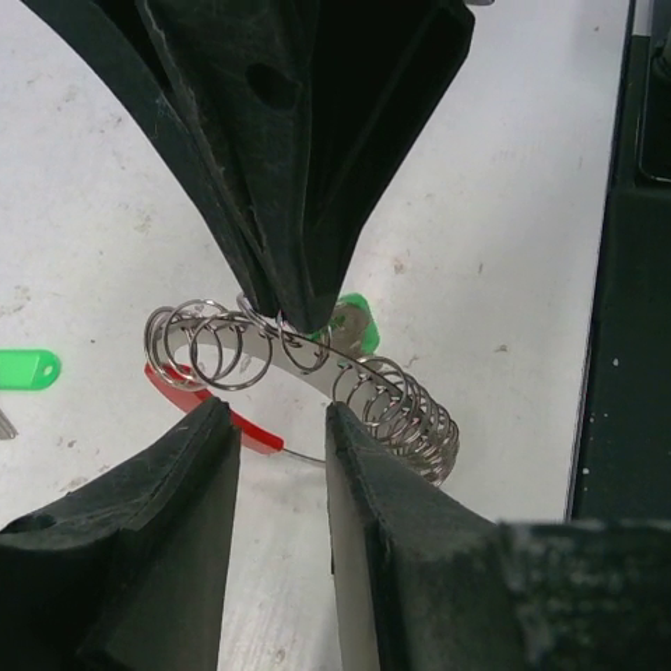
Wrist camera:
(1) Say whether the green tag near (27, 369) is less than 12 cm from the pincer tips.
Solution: no
